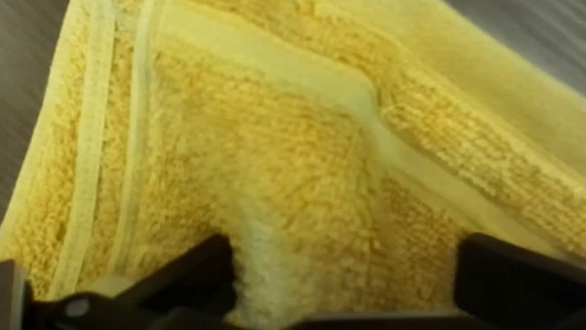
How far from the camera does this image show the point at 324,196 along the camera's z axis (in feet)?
0.432

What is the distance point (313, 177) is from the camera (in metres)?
0.132

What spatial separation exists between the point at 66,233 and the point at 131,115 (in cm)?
3.9

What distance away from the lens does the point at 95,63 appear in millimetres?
134

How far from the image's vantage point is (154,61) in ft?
0.440

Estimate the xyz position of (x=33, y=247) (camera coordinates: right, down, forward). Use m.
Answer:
(-0.075, 0.024, 0.131)

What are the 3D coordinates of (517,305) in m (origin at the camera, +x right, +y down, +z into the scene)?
(0.055, 0.035, 0.120)

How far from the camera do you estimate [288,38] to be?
13.7 centimetres

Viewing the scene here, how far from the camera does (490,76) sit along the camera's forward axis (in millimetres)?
135

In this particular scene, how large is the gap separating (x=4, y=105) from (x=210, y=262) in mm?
84

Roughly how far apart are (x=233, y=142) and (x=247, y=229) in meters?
0.025

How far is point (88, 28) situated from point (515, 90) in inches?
4.89

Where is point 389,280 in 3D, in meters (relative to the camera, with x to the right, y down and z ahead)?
(0.027, 0.033, 0.134)

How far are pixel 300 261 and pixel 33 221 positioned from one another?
79 mm

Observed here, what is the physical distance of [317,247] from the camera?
0.132 m

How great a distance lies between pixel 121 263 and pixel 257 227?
0.041m

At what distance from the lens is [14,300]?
8.8 cm

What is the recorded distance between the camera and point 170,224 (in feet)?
0.443
